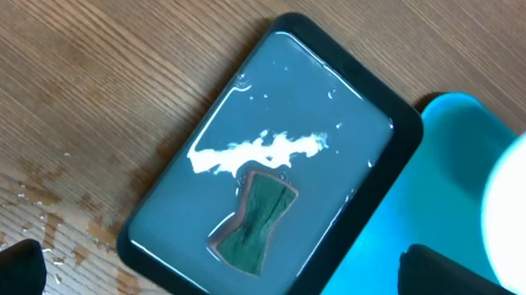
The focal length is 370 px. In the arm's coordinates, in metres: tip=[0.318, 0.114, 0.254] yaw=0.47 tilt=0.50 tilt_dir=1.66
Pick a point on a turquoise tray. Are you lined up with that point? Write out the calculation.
Turquoise tray: pixel (427, 214)
Spot straight below the gripper: (167, 167)
Gap right in the picture ≈ 0.281 m
Gap up in the picture ≈ -0.055 m
Picture right, in the arm's axes = (cos(yaw), sin(yaw)) = (cos(0.47), sin(0.47)) = (0.892, 0.453)
Picture up, in the arm's axes = (-sin(yaw), cos(yaw)) = (-0.453, 0.892)
Move = gap right * picture right + gap up * picture up = 0.281 * (0.892, 0.453) + (-0.055) * (-0.453, 0.892) = (0.276, 0.078) m
New position = tip + move = (0.318, 0.114) + (0.276, 0.078) = (0.594, 0.192) m
Distance to move = sqrt(0.276^2 + 0.078^2) = 0.287 m
Lined up (within 0.02 m)? 0.287 >= 0.02, so no
